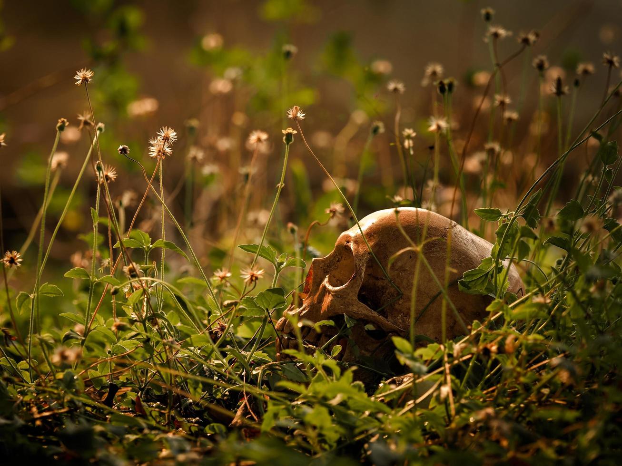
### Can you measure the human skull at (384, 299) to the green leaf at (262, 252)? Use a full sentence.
As the crow flies, the human skull at (384, 299) to the green leaf at (262, 252) is 4.1 inches.

